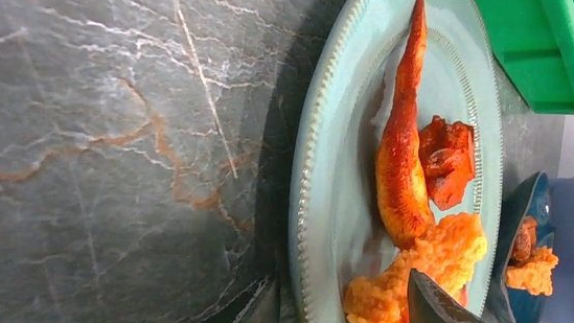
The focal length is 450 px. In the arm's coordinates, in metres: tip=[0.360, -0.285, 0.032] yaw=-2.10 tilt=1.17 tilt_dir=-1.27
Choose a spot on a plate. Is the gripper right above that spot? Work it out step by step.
Plate: pixel (354, 53)
Going straight down, the gripper lands at: (332, 284)
Gap right in the picture ≈ 0.008 m
Gap up in the picture ≈ 0.076 m
Picture right, in the arm's axes = (cos(yaw), sin(yaw)) = (cos(-2.10), sin(-2.10)) = (-0.505, -0.863)
Picture up, in the arm's axes = (-sin(yaw), cos(yaw)) = (0.863, -0.505)
Move = gap right * picture right + gap up * picture up = 0.008 * (-0.505, -0.863) + 0.076 * (0.863, -0.505) = (0.062, -0.045) m
Goal = tip + move = (0.360, -0.285) + (0.062, -0.045) = (0.422, -0.330) m
Distance to move = sqrt(0.062^2 + (-0.045)^2) = 0.077 m
Lined up (within 0.02 m)? 0.077 >= 0.02, so no
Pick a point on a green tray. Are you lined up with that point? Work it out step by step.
Green tray: pixel (545, 12)
Going straight down, the gripper lands at: (332, 284)
Gap right in the picture ≈ 0.150 m
Gap up in the picture ≈ 0.125 m
Picture right, in the arm's axes = (cos(yaw), sin(yaw)) = (cos(-2.10), sin(-2.10)) = (-0.505, -0.863)
Picture up, in the arm's axes = (-sin(yaw), cos(yaw)) = (0.863, -0.505)
Move = gap right * picture right + gap up * picture up = 0.150 * (-0.505, -0.863) + 0.125 * (0.863, -0.505) = (0.032, -0.193) m
Goal = tip + move = (0.360, -0.285) + (0.032, -0.193) = (0.392, -0.478) m
Distance to move = sqrt(0.032^2 + (-0.193)^2) = 0.196 m
Lined up (within 0.02 m)? 0.196 >= 0.02, so no
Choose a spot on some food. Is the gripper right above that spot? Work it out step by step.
Food: pixel (446, 140)
Going straight down, the gripper lands at: (332, 284)
Gap right in the picture ≈ 0.071 m
Gap up in the picture ≈ 0.052 m
Picture right, in the arm's axes = (cos(yaw), sin(yaw)) = (cos(-2.10), sin(-2.10)) = (-0.505, -0.863)
Picture up, in the arm's axes = (-sin(yaw), cos(yaw)) = (0.863, -0.505)
Move = gap right * picture right + gap up * picture up = 0.071 * (-0.505, -0.863) + 0.052 * (0.863, -0.505) = (0.009, -0.088) m
Goal = tip + move = (0.360, -0.285) + (0.009, -0.088) = (0.369, -0.373) m
Distance to move = sqrt(0.009^2 + (-0.088)^2) = 0.088 m
Lined up (within 0.02 m)? 0.088 >= 0.02, so no
